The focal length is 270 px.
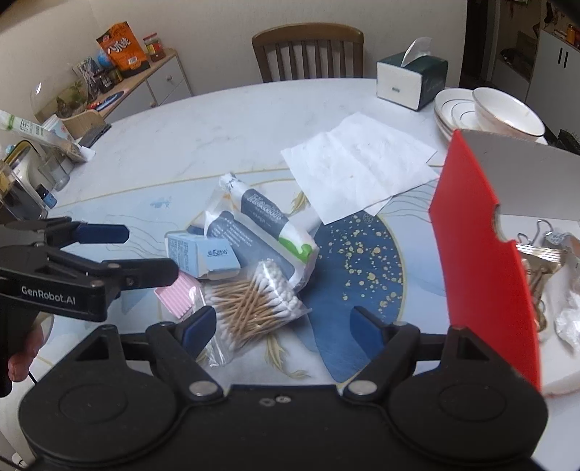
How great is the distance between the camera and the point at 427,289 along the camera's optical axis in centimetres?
22.0

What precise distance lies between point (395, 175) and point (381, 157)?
3.7 cm

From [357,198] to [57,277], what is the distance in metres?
0.28

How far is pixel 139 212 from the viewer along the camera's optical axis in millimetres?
343

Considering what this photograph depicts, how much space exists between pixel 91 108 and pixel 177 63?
47.3cm

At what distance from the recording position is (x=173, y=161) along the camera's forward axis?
15.65 inches

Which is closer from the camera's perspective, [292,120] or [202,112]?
[292,120]

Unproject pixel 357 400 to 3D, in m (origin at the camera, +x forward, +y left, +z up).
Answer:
(0.053, -0.017, -0.035)

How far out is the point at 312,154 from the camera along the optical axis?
0.34 metres

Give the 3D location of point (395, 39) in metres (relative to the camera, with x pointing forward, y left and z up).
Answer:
(0.806, -0.466, 0.873)

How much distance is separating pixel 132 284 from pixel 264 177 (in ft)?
0.76

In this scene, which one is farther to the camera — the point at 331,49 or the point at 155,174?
the point at 331,49

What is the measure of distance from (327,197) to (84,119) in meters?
0.76

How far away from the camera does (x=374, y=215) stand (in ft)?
0.90

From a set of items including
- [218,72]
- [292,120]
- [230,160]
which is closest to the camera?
[230,160]

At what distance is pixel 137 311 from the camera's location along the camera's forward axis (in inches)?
10.07

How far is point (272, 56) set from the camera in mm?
942

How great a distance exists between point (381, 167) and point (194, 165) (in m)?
0.27

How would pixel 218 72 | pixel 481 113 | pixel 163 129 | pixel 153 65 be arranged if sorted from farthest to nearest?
pixel 218 72 > pixel 153 65 > pixel 163 129 > pixel 481 113

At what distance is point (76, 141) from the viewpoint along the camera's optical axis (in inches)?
23.66

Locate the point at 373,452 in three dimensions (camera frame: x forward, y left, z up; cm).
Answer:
(3.6, -1.6, -3.7)

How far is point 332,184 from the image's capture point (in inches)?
11.99

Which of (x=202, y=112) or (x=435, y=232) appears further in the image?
(x=202, y=112)
